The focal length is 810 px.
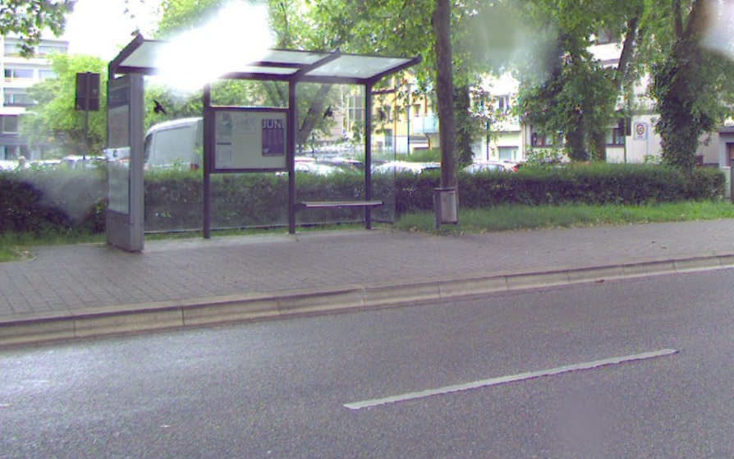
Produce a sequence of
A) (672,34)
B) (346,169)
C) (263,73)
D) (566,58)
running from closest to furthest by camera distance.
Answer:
(263,73), (346,169), (672,34), (566,58)

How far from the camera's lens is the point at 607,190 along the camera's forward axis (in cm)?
2012

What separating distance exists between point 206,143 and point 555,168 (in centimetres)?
950

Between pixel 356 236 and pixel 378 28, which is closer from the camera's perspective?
pixel 356 236

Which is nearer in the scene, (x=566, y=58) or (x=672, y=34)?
(x=672, y=34)

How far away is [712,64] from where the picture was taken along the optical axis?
2014 cm

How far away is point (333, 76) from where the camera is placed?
546 inches

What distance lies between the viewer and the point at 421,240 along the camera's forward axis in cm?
1189

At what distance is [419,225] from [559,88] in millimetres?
13215

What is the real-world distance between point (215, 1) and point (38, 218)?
96.5ft

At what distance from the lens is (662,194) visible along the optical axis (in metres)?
21.1

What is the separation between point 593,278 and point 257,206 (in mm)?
7318

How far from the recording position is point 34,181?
42.8ft

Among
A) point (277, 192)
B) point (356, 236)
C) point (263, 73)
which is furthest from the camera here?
point (277, 192)

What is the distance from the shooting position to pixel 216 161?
1289 centimetres

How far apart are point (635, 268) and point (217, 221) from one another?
24.8ft

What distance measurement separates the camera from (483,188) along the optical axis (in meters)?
18.4

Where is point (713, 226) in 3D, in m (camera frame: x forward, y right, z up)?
(14.32, 6.08, 0.08)

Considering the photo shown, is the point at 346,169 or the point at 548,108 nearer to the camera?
the point at 346,169

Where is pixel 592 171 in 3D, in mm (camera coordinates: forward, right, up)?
(19682, 5476, 1379)

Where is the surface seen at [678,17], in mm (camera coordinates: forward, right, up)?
(20654, 8122, 5292)

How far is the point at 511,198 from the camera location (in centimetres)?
1584

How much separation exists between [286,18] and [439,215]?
3164 centimetres
